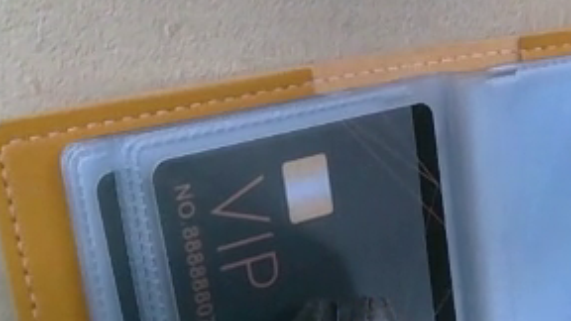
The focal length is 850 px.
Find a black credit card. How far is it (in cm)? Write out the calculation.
Location: (298, 211)
Opposite edges: (173, 282), (445, 253)
Size in the image = sqrt((445 - 173)**2 + (282 - 253)**2) = 274 px
Real size ~ 5.2 cm
Distance from the camera = focal length * real size / size in the image = 850 * 5.2 / 274 = 16.1 cm
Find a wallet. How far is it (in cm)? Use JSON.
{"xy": [514, 185], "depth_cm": 16.6}
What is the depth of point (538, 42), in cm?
18.0
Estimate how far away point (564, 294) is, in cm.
17.3
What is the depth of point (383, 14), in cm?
16.4
